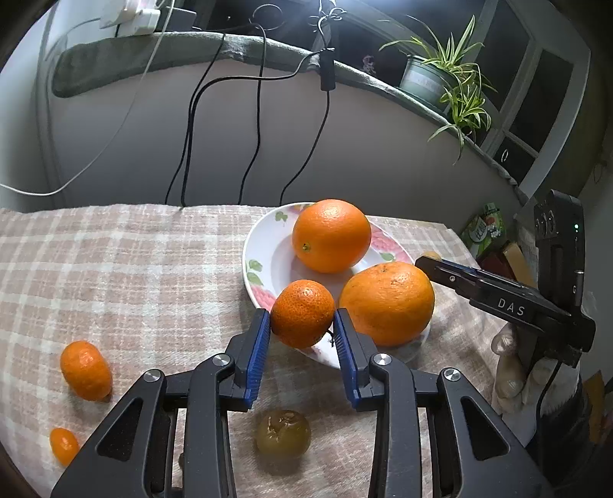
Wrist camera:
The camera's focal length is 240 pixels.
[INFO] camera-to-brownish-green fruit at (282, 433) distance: 4.0 inches
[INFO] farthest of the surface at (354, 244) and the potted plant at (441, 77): the potted plant at (441, 77)
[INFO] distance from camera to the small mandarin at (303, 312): 4.4 inches
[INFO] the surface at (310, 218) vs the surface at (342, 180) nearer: the surface at (310, 218)
